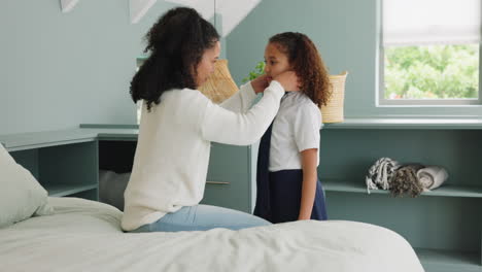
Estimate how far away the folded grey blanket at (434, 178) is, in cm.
324.8
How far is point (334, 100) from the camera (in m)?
3.23
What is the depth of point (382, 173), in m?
3.34
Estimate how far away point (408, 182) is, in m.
3.21
